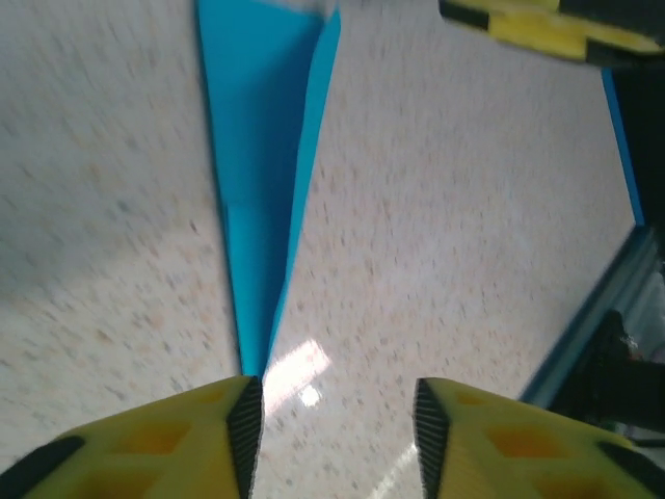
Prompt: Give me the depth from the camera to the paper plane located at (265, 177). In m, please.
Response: roughly 0.202 m

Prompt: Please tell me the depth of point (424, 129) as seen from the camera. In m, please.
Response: roughly 0.284 m

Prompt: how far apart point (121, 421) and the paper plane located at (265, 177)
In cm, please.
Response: roughly 14.9 cm

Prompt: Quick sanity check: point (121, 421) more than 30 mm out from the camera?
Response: yes

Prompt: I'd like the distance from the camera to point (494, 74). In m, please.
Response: roughly 0.346 m

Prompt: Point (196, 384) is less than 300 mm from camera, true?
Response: yes

